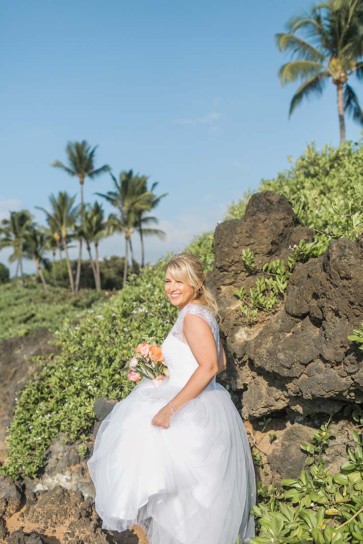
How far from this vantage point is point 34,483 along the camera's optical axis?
4.69 metres

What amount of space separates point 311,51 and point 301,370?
23.9 m

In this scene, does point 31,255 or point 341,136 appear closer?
point 341,136

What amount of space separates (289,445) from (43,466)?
2.83 metres

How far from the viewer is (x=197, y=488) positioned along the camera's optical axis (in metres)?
2.84

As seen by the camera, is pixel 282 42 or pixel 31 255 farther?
pixel 31 255

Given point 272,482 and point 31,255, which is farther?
point 31,255

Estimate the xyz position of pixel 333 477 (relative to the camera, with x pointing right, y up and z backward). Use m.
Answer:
(1.25, -1.70, -3.41)

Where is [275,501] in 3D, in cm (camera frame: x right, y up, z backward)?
(84, -207, -371)

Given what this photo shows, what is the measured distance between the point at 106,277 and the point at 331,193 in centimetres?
4461

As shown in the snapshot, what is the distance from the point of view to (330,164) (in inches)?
297

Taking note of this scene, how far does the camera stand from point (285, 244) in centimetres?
488

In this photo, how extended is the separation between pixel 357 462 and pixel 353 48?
78.7 ft

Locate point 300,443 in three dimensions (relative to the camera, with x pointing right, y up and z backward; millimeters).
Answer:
(1145, -1648, -3957)

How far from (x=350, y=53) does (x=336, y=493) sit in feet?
79.3

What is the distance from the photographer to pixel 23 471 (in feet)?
15.8

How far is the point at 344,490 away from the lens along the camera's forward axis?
3.22 m

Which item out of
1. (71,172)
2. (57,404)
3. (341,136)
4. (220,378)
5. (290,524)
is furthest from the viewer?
(71,172)

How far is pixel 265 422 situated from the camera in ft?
14.1

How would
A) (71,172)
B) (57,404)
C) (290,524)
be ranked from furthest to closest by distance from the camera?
(71,172) → (57,404) → (290,524)

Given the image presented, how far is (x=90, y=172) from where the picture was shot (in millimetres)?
40938

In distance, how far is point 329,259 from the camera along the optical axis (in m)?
3.38

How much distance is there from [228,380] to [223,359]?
3.27 feet
